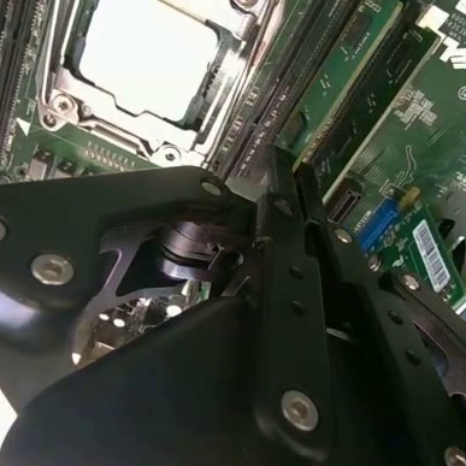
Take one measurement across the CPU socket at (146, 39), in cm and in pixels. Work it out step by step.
Real span ~ 7.7 cm
Edges: (50, 16), (258, 66)
Span in pixels = sqrt((258 - 50)**2 + (66 - 16)**2) = 214 px
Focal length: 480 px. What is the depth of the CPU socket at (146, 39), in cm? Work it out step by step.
Depth = focal length * real span / span in pixels = 480 * 7.7 / 214 = 17.3 cm
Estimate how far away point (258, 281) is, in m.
0.092
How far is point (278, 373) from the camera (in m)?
0.069
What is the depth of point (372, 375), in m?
0.085
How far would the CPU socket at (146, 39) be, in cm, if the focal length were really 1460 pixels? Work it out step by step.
Depth = focal length * real span / span in pixels = 1460 * 7.7 / 214 = 52.5 cm
